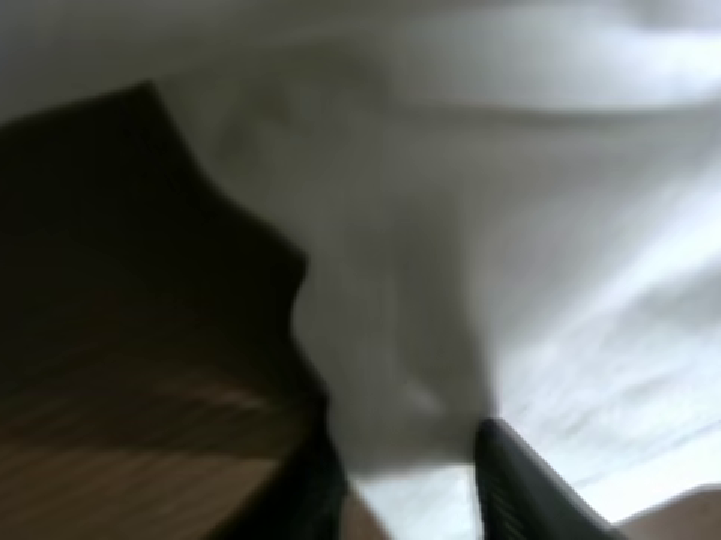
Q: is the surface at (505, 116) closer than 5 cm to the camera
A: no
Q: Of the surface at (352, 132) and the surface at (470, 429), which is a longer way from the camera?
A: the surface at (470, 429)
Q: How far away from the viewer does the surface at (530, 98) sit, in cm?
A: 6.9 cm
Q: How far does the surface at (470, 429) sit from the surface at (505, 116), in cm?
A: 6.1 cm
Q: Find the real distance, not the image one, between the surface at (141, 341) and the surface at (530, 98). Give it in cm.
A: 7.1 cm
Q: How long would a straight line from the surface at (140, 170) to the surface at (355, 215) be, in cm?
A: 3.0 cm
